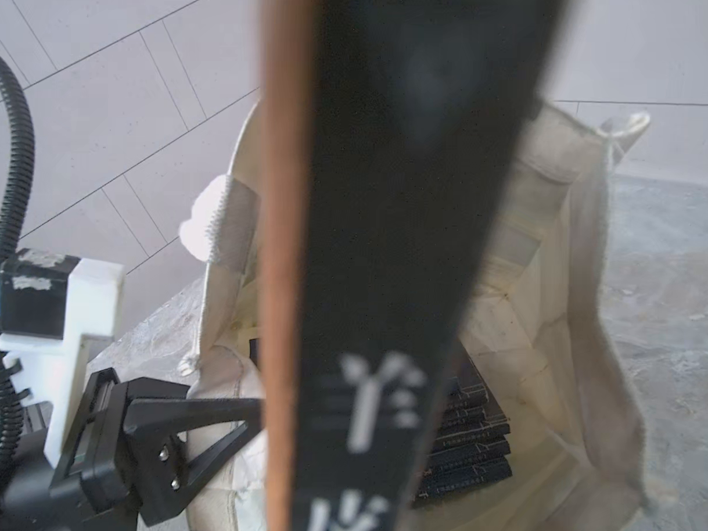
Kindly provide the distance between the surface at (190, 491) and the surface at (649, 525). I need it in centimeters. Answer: A string stretched from the surface at (190, 491) to the surface at (649, 525) would measure 29.9 centimeters.
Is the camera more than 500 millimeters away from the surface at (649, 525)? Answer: No.
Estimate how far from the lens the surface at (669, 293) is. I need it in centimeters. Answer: Along the camera's viewing axis, the surface at (669, 293) is 39.4 centimeters out.
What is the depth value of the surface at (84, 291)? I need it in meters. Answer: The z-distance from the camera to the surface at (84, 291) is 0.164 meters.
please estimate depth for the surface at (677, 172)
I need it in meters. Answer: The depth of the surface at (677, 172) is 0.512 meters.
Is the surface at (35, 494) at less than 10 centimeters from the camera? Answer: No.
